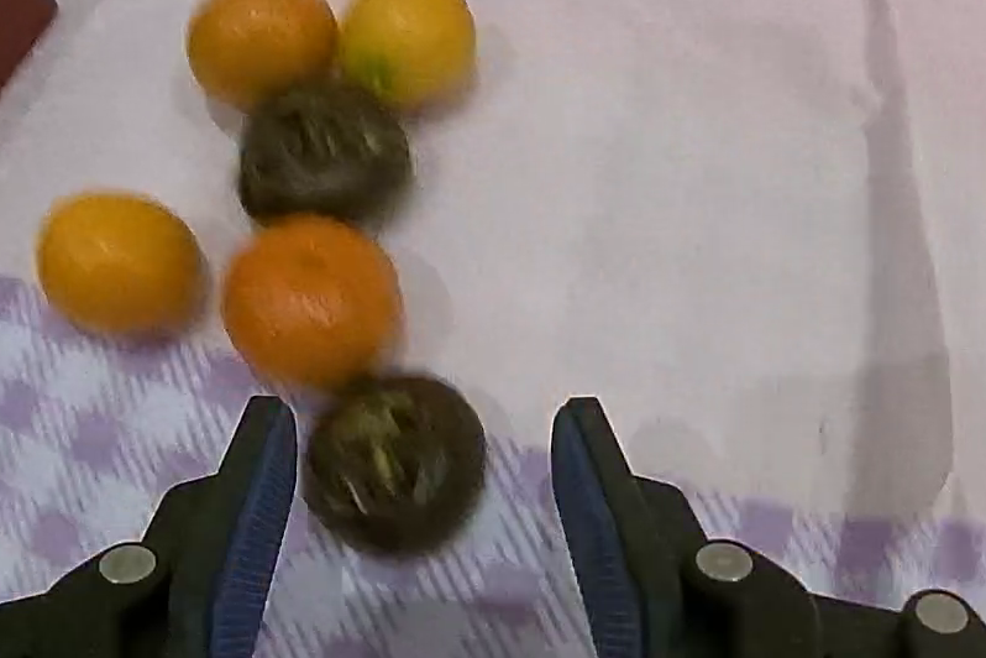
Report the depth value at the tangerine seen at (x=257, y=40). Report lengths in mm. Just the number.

189

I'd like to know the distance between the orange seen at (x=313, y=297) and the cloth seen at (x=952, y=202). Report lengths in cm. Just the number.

17.6

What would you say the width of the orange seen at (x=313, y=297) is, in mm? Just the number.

37

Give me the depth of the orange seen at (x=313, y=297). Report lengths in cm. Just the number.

15.2

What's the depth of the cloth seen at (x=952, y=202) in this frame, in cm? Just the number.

17.8

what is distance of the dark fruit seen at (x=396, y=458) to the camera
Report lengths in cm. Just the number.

14.1

